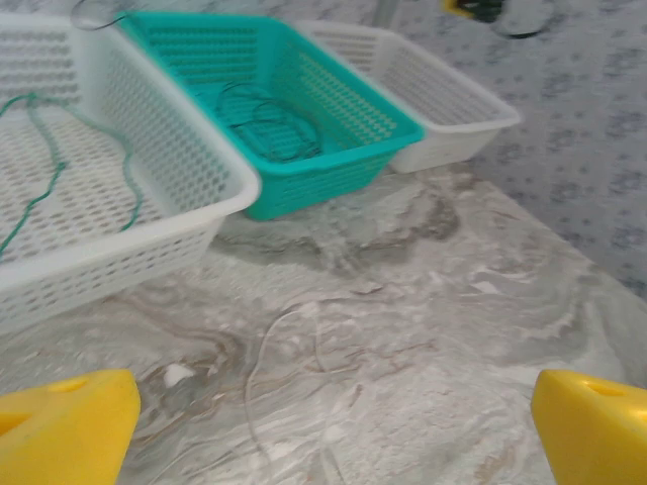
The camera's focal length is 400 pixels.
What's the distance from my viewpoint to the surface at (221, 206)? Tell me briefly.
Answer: Estimated at 302 millimetres.
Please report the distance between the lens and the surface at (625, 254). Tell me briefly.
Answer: 624 millimetres.
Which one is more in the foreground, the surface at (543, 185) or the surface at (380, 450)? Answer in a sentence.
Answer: That would be the surface at (380, 450).
